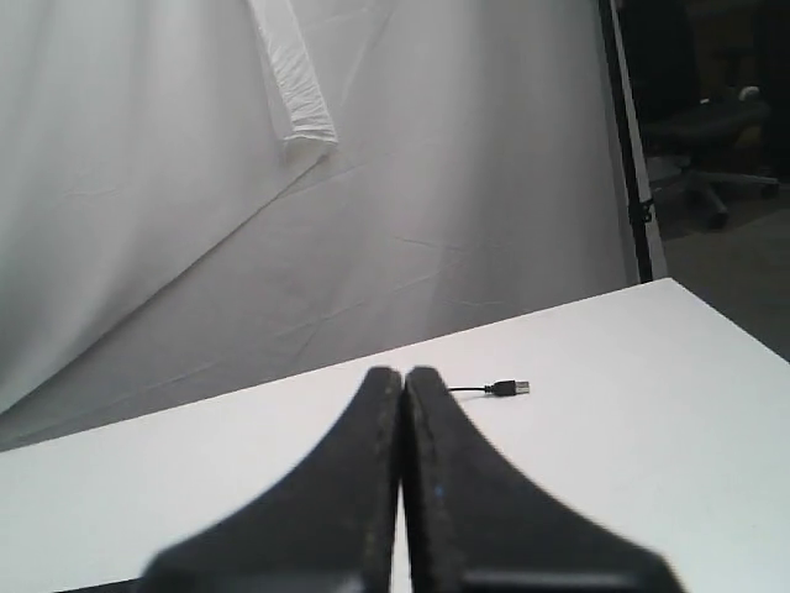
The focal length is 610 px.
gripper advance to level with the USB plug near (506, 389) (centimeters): 35.2
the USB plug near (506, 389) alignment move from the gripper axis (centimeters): 9.9 to the right, 20.3 down
